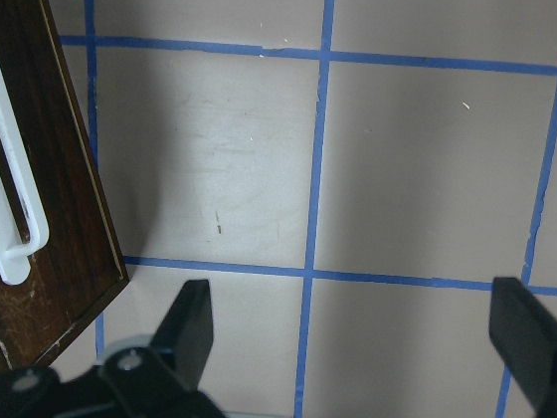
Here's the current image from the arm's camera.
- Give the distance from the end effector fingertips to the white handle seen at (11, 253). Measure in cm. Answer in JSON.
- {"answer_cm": 29.5}
